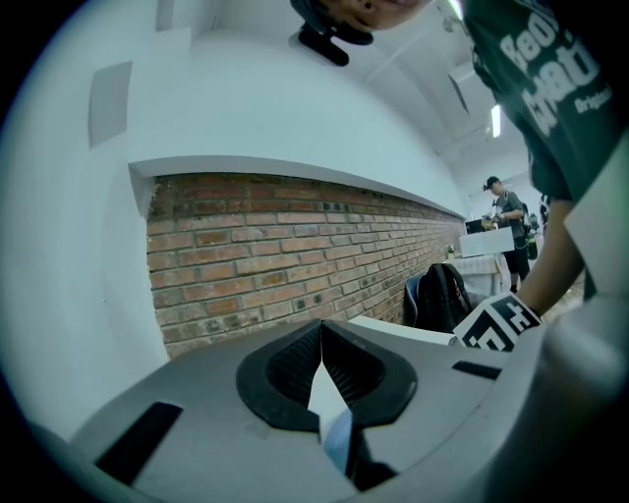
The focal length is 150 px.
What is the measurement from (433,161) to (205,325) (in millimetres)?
3019

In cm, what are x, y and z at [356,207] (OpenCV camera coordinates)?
(23.5, -24.7, 83.4)

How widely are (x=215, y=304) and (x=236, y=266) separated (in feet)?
0.473

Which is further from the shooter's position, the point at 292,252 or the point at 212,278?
the point at 292,252

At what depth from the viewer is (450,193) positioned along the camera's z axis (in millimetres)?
1953

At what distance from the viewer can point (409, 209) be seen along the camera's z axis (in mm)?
1219

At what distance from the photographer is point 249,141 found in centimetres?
41.4

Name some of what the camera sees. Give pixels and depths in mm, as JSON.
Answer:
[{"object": "red brick wall", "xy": [275, 246], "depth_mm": 560}]

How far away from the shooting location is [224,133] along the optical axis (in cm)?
37.3

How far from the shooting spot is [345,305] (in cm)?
67.6

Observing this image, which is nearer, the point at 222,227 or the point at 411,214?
the point at 222,227

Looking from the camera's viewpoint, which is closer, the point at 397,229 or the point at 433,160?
the point at 397,229

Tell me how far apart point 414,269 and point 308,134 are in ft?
3.925

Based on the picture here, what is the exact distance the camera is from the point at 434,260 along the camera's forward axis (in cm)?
137.7

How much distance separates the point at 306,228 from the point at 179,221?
491 mm

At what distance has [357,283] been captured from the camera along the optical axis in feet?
2.411

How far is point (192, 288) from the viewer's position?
1.287 ft

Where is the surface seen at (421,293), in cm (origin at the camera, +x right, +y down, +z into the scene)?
(67.7, 28.0, 82.1)
